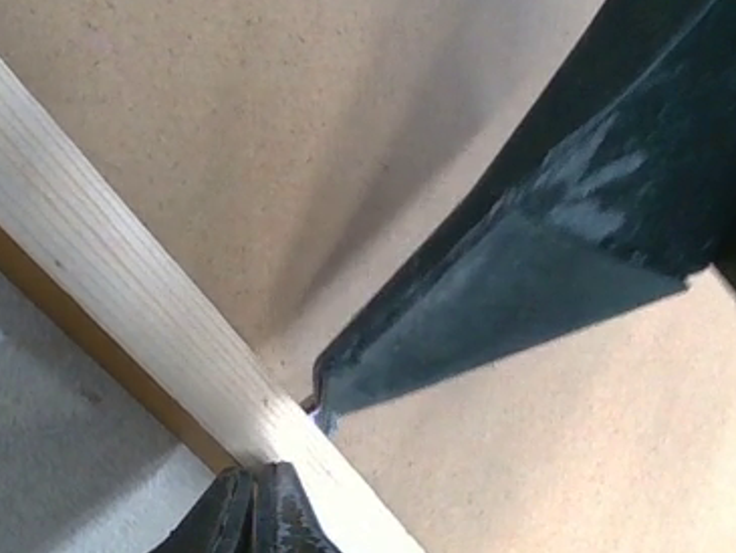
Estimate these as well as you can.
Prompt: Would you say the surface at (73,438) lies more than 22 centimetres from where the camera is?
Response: No.

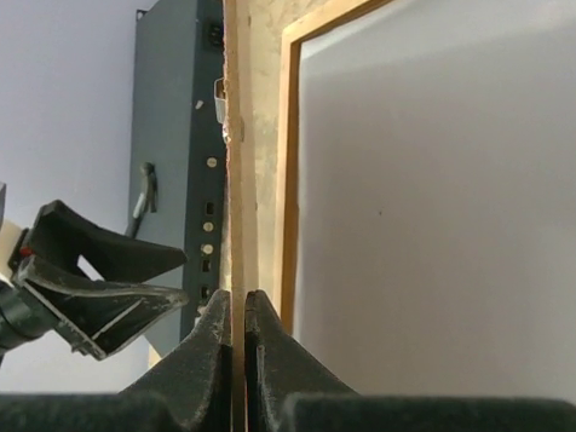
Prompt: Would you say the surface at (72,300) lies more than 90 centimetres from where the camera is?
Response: No.

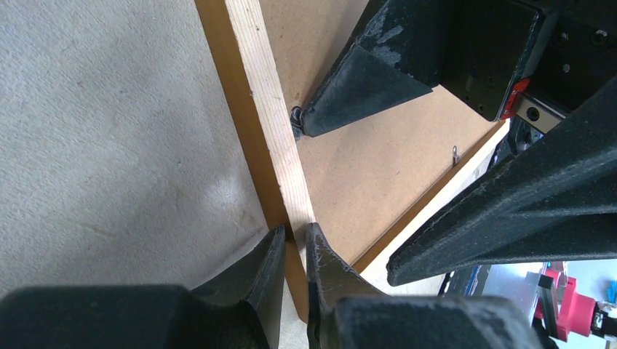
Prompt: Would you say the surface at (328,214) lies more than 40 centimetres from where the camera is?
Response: No.

